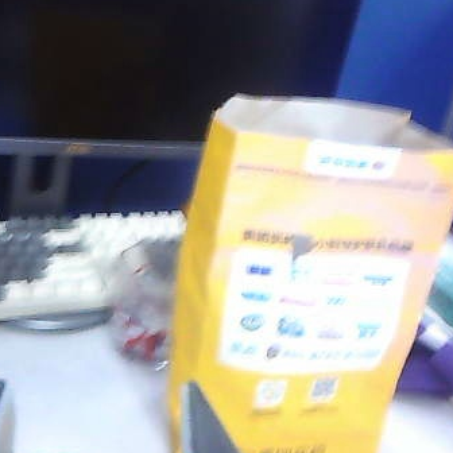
| range to the bag seen at <313, 293> from gripper tips | 33.1 cm |
